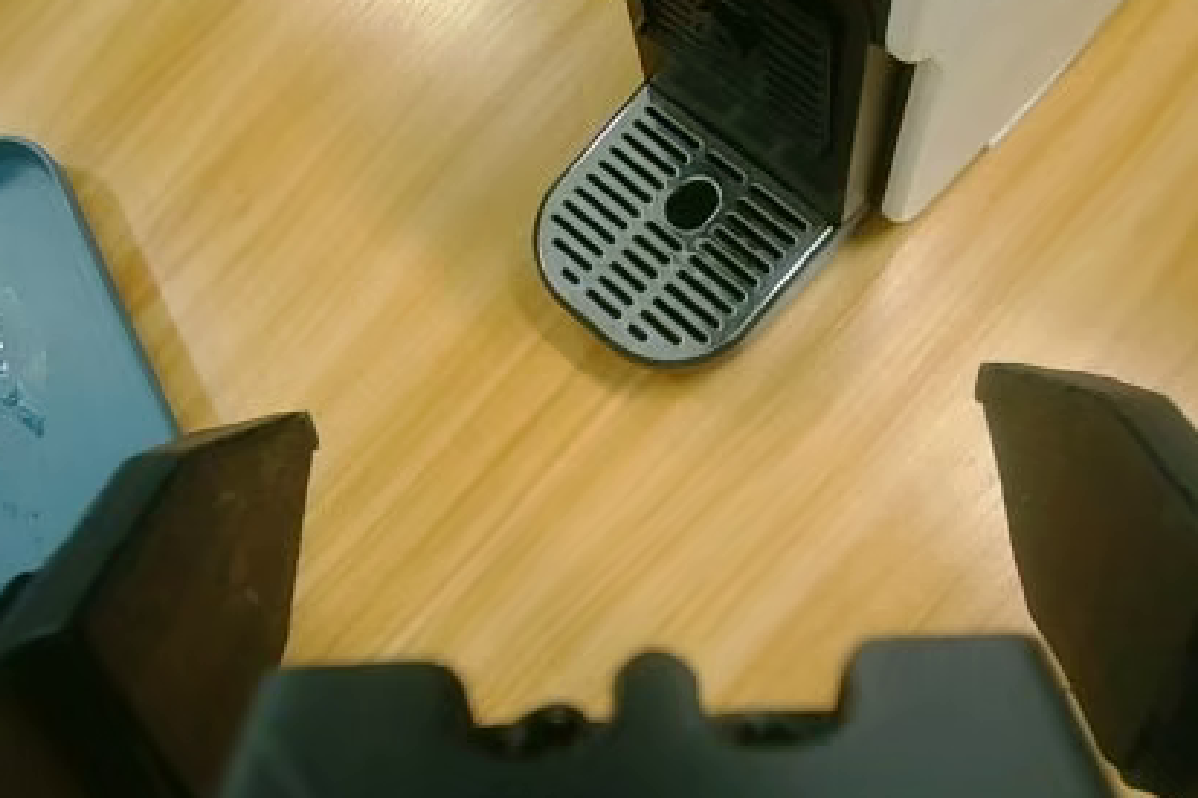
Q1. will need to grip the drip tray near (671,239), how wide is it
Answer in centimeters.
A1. 8.2cm.

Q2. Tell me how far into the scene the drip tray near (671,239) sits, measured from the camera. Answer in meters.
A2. 0.279m.

